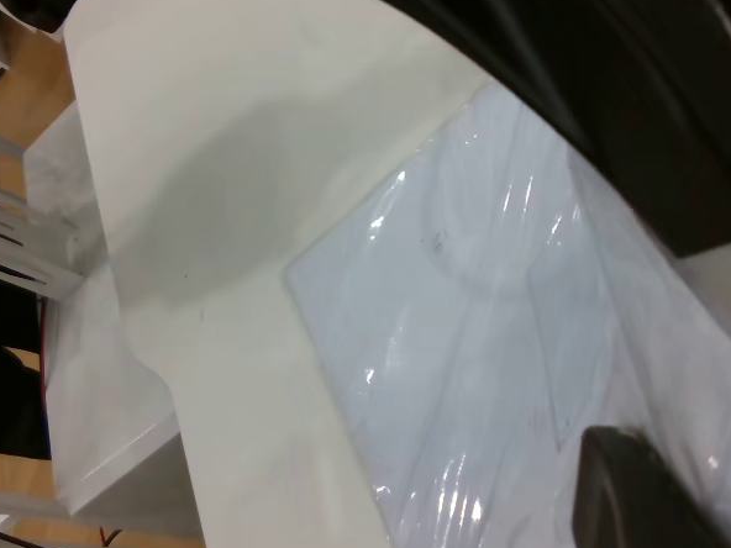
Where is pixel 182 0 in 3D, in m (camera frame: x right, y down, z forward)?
(-0.136, -0.202, 0.557)

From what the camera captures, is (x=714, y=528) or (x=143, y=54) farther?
(x=143, y=54)

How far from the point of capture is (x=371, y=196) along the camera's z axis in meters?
0.380

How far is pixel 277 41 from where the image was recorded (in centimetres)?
47.1

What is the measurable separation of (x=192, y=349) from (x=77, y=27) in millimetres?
373

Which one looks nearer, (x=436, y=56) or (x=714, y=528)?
(x=714, y=528)

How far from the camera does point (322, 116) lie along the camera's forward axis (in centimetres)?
42.2

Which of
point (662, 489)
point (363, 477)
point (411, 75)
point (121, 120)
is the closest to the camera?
point (662, 489)

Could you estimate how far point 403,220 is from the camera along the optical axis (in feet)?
1.186

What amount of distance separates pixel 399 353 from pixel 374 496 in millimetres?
62

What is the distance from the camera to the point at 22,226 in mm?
1037

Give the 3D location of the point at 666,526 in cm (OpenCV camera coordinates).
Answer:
(3.6, 3.0, 9.2)

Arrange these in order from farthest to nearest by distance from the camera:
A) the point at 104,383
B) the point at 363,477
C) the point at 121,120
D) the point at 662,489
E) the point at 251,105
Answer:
1. the point at 104,383
2. the point at 121,120
3. the point at 251,105
4. the point at 363,477
5. the point at 662,489

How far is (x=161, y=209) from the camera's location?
1.592 feet

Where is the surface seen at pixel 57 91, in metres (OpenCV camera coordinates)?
(-0.892, -0.529, 2.178)

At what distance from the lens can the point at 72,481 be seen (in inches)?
36.28

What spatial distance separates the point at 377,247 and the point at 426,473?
11.2 cm

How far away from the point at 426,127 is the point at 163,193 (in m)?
0.202

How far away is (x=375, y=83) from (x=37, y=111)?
2.089m

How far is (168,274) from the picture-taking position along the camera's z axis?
45.8cm

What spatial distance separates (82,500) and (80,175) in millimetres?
517

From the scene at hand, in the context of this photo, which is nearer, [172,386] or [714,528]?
[714,528]

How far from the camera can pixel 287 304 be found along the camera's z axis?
390 millimetres
